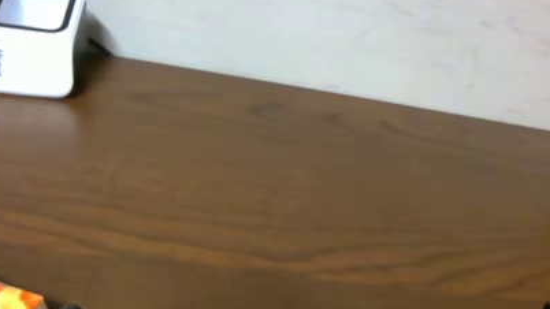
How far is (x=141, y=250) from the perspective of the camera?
0.321m

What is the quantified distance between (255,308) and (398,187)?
21.5cm

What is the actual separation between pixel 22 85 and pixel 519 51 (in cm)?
59.4

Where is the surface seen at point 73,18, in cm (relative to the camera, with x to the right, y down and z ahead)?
(-20.6, -13.9, 48.0)

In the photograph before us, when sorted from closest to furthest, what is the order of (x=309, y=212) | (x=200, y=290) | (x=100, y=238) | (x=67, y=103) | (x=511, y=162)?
(x=200, y=290), (x=100, y=238), (x=309, y=212), (x=67, y=103), (x=511, y=162)

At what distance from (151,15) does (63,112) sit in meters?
0.179

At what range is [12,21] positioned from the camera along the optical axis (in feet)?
1.546

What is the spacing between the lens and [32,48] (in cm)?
45.1

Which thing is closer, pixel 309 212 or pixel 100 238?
pixel 100 238

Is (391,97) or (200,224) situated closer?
(200,224)

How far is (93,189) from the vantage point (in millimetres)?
370

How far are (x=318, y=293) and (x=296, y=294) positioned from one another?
1.6 centimetres

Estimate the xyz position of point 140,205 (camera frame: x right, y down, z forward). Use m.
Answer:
(-0.107, 0.042, 0.362)

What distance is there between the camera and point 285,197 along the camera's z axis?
0.400m

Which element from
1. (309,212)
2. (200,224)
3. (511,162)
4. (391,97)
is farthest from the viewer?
(391,97)

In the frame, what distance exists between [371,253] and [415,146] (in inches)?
8.30

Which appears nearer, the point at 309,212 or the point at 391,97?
the point at 309,212

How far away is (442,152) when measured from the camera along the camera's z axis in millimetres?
523

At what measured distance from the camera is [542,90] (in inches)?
23.83

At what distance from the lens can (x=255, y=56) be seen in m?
0.594

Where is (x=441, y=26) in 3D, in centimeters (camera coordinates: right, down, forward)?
(21.5, -16.4, 56.7)

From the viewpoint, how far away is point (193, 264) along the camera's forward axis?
317 millimetres

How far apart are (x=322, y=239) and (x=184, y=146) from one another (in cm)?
17.2
